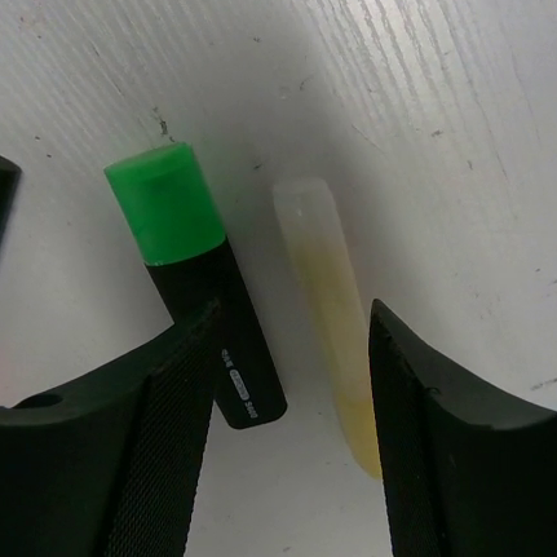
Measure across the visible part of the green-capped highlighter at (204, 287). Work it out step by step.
Real span ≈ 2.6 cm
Edges: (165, 303), (239, 273)
Span in pixels = √((239 − 165)² + (303 − 273)²) = 80 px
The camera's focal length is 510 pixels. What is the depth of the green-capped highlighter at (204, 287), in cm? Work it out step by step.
Distance = focal length × real span ÷ span in pixels = 510 × 2.6 ÷ 80 = 16.6 cm
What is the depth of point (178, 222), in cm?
15.3
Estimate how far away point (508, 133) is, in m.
0.16
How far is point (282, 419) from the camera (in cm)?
20.1
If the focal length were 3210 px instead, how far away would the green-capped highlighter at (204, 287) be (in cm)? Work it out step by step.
Distance = focal length × real span ÷ span in pixels = 3210 × 2.6 ÷ 80 = 104.3 cm
